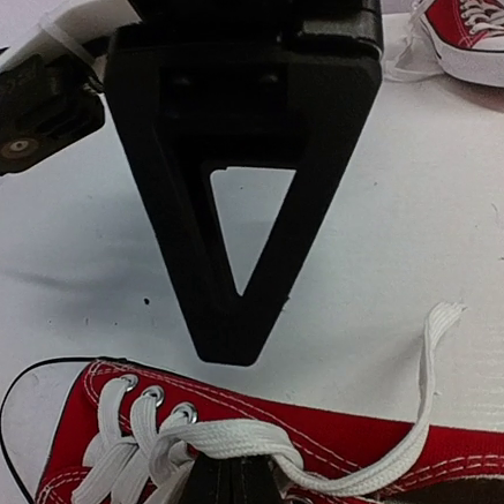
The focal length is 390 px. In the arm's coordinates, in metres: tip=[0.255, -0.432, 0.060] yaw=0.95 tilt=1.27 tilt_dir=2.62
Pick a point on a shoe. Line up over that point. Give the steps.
Shoe: pixel (107, 439)
Where the gripper would land: (284, 487)
Gap right in the image ≈ -0.051 m
Gap up in the image ≈ 0.009 m
Image right, in the arm's axes = (cos(yaw), sin(yaw)) = (cos(0.95), sin(0.95)) = (0.582, 0.813)
Image up, in the arm's axes = (-sin(yaw), cos(yaw)) = (-0.813, 0.582)
Move = gap right · image right + gap up · image up = -0.051 · (0.582, 0.813) + 0.009 · (-0.813, 0.582) = (-0.037, -0.036) m
New position = tip + move = (0.255, -0.432) + (-0.037, -0.036) = (0.218, -0.468) m
Length of the move = √((-0.037)² + (-0.036)²) = 0.052 m
Already lined up (within 0.02 m)? 0.052 ≥ 0.02, so no
